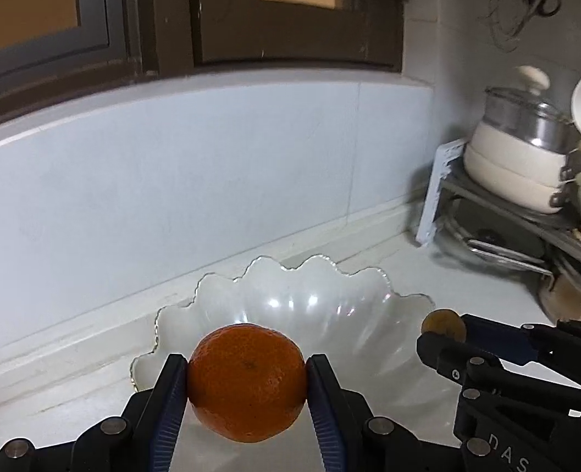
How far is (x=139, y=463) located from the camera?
0.182ft

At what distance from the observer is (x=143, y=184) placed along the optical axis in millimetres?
271

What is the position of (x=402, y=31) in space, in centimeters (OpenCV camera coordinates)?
(19.0, -33.5, 45.7)

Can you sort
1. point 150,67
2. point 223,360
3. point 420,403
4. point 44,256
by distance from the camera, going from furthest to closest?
point 150,67, point 420,403, point 44,256, point 223,360

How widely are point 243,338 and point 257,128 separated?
253mm

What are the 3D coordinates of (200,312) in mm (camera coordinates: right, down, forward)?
(-84, 72, 307)

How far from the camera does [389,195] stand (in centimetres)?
50.8

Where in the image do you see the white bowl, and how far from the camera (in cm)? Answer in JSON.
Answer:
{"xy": [305, 296], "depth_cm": 35.2}

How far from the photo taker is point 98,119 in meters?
0.222

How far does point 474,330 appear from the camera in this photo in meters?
0.163

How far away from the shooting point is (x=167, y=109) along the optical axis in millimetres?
254

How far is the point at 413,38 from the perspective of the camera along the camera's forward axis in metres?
0.455

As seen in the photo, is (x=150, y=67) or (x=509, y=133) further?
(x=509, y=133)

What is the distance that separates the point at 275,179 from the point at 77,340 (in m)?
0.266

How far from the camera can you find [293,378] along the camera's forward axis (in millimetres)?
100

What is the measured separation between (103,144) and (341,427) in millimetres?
257

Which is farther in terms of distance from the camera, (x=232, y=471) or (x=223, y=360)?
(x=232, y=471)

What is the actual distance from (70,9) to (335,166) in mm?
370
